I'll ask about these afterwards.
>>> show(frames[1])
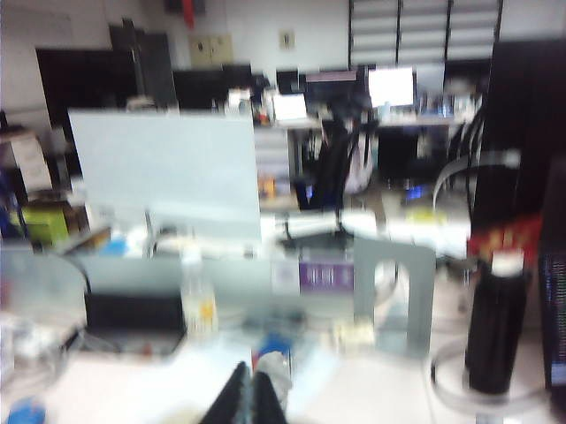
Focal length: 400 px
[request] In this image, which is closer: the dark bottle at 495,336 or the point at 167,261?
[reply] The dark bottle at 495,336 is nearer.
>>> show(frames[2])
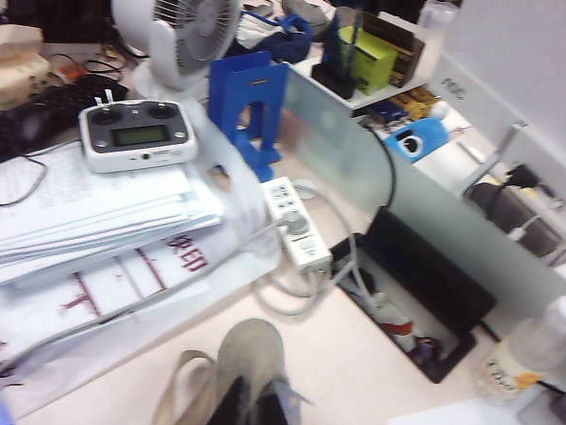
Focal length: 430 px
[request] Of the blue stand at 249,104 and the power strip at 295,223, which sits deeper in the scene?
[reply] The more distant is the blue stand.
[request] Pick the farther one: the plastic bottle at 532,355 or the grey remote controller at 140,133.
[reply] the grey remote controller
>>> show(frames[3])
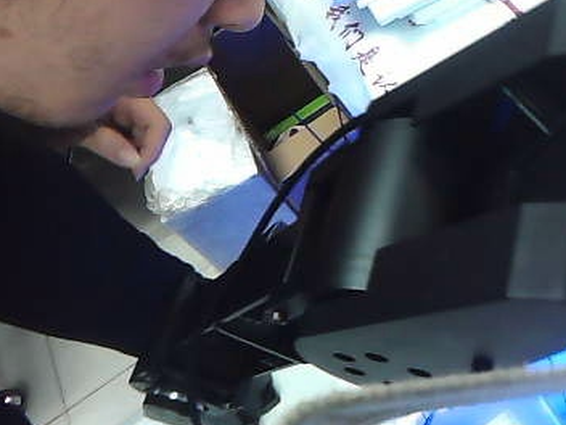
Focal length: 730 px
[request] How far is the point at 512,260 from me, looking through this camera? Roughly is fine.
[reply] Roughly 145 millimetres.
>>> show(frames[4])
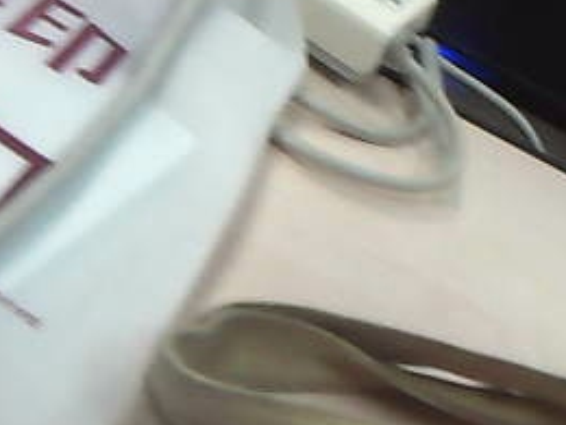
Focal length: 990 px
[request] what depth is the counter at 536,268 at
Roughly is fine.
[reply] Estimated at 434 millimetres.
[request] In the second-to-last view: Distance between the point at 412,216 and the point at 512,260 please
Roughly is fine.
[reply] Around 59 millimetres.
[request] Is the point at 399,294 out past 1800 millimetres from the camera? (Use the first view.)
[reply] no
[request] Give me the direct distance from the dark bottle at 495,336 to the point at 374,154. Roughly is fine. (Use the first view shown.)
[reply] I get 3388 millimetres.
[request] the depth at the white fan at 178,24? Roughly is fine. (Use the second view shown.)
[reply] 782 millimetres.
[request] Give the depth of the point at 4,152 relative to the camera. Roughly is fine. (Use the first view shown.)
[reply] Its depth is about 4360 millimetres.
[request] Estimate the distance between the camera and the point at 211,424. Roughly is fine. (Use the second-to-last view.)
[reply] 520 millimetres, roughly.
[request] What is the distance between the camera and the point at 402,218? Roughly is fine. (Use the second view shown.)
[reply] I'd estimate 743 millimetres.
